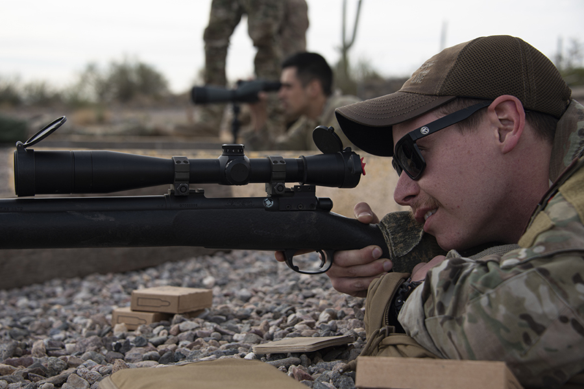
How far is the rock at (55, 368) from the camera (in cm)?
222.3
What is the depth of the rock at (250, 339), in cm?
243.9
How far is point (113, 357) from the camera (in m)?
2.38
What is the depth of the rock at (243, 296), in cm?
342.6
